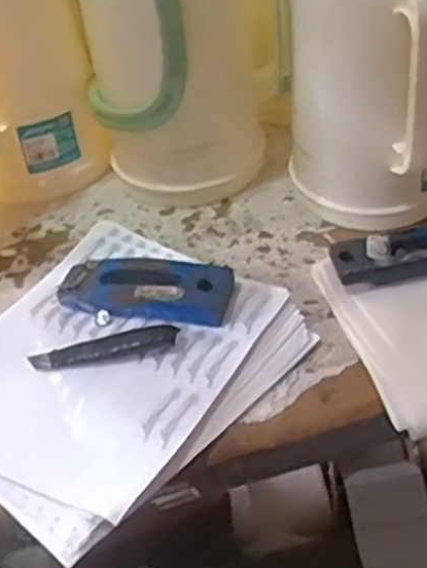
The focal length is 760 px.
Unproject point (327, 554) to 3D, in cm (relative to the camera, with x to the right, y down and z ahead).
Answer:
(16.4, 38.3, 111.7)

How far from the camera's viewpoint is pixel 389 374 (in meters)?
0.558

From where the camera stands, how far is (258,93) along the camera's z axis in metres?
0.754

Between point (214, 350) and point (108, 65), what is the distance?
27.9 centimetres

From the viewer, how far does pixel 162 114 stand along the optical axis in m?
0.678

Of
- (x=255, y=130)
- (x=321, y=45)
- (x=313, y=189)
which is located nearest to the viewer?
(x=321, y=45)

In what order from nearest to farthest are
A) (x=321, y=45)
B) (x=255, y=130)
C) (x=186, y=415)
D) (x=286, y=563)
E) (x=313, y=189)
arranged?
(x=186, y=415), (x=321, y=45), (x=313, y=189), (x=255, y=130), (x=286, y=563)

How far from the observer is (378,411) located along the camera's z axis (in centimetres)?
54.9

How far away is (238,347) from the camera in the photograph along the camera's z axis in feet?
1.925

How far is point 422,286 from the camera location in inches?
24.28

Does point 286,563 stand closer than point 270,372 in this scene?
No

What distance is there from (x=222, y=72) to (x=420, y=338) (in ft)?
1.034

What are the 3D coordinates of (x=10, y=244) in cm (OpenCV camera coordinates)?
(-19.1, -3.8, 73.3)

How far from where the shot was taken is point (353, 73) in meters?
0.599

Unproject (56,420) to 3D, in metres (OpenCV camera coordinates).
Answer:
(-0.110, 0.095, 0.557)

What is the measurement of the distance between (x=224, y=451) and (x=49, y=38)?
418mm

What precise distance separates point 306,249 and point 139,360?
0.629 ft

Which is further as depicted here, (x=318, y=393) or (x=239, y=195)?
(x=239, y=195)

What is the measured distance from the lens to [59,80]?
2.422 ft

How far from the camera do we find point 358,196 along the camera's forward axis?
0.676 m

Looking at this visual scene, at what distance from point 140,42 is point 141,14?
0.026 meters

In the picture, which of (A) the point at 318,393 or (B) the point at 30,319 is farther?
(B) the point at 30,319

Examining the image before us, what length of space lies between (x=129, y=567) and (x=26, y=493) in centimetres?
69.2
